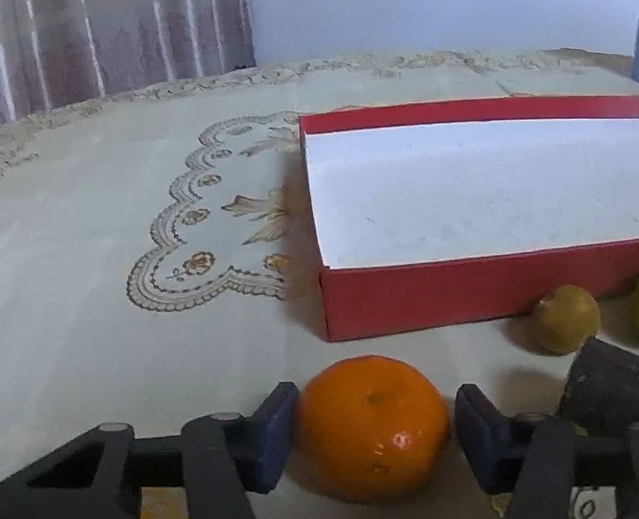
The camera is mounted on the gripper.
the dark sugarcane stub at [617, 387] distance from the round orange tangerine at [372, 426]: 70 mm
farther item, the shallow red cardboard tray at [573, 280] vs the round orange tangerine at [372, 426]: the shallow red cardboard tray
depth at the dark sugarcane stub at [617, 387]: 123 mm
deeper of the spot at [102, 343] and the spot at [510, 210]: the spot at [510, 210]
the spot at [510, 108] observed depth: 338 mm
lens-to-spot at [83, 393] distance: 189 mm
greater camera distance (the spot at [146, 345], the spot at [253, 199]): the spot at [253, 199]
